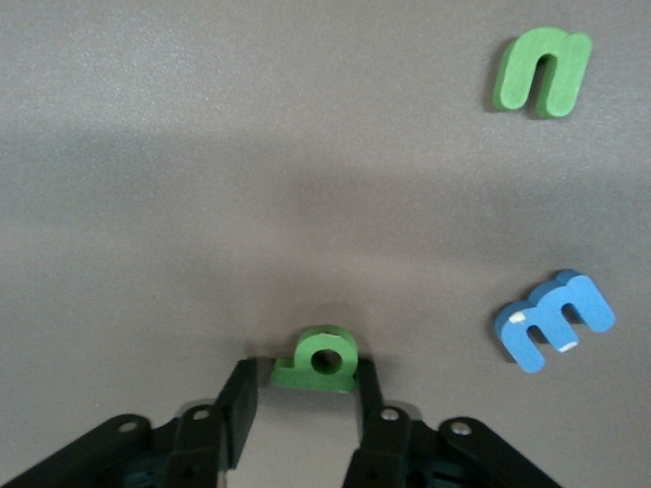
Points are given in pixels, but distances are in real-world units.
How far from the point at (508, 287) is the point at (329, 132)? Reply in plain English.
8.5 centimeters
Tell me the distance between the point at (173, 54) and the point at (512, 111). Reply in plain English.
roughly 11.4 centimeters
Could you estimate how far the point at (512, 111) is from the camera? Reply in plain English.
It's about 12.9 centimeters away.
What distance is there between the point at (477, 315) and the point at (498, 329)? Reply in plain English.
Just about 0.9 centimeters.
Where along the depth axis is the point at (632, 104), counting from the camera? Reply in plain English.
That's 12.6 centimeters.
